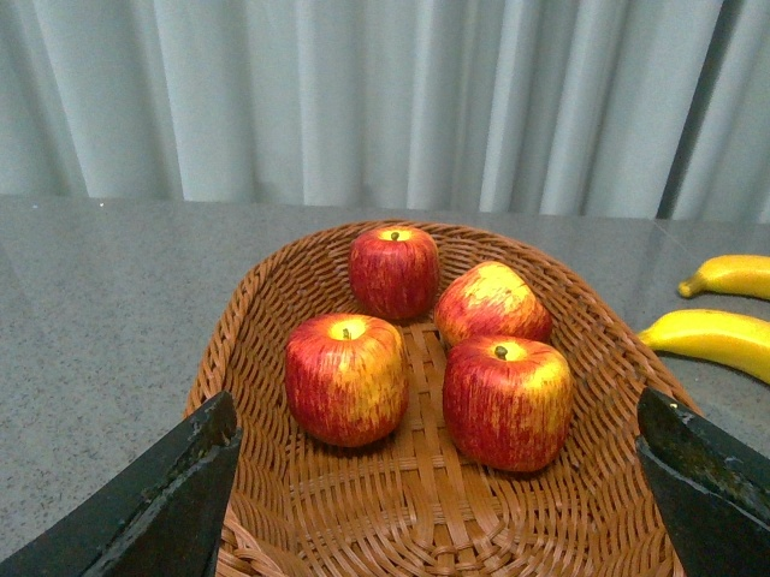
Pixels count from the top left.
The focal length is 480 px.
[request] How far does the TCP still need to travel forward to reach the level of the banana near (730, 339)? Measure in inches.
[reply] About 8.3 in along the axis.
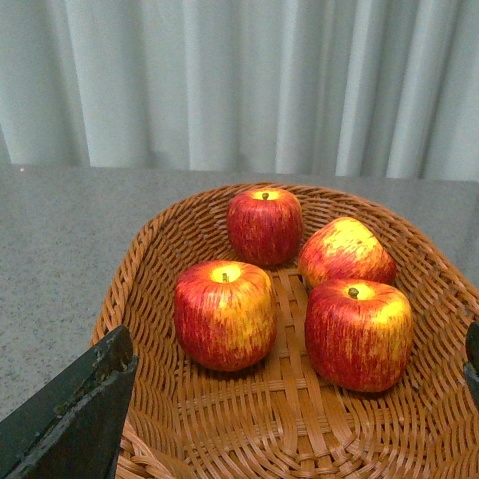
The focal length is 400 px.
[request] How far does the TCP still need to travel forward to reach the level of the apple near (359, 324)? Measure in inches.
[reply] About 3.7 in along the axis.
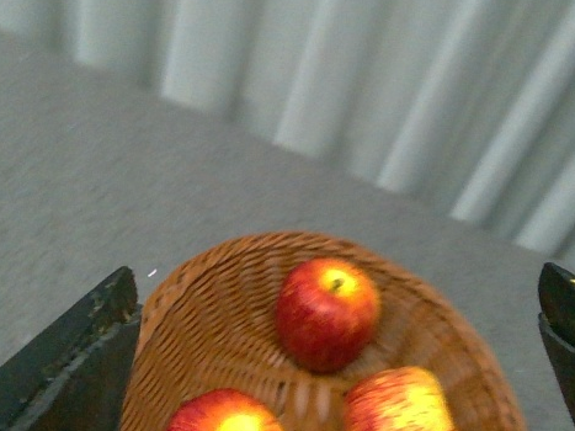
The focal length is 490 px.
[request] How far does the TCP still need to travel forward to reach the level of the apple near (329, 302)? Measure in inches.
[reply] About 6.0 in along the axis.
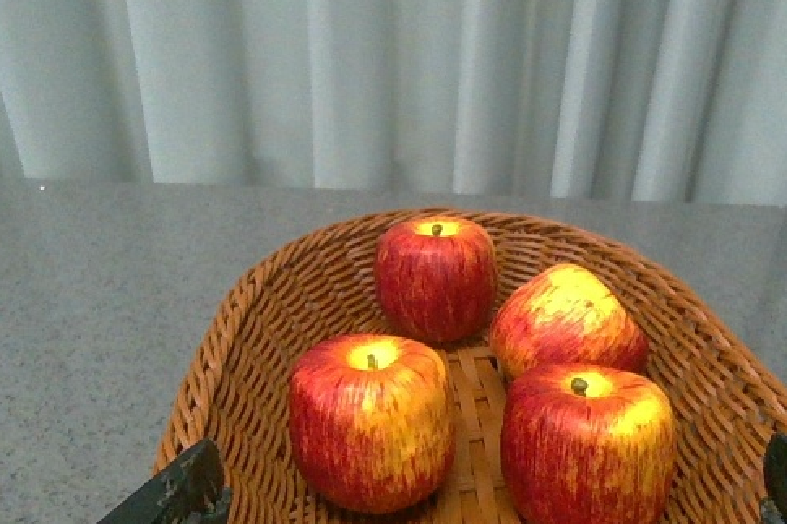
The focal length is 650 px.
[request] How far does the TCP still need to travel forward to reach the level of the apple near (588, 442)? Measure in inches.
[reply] About 3.7 in along the axis.
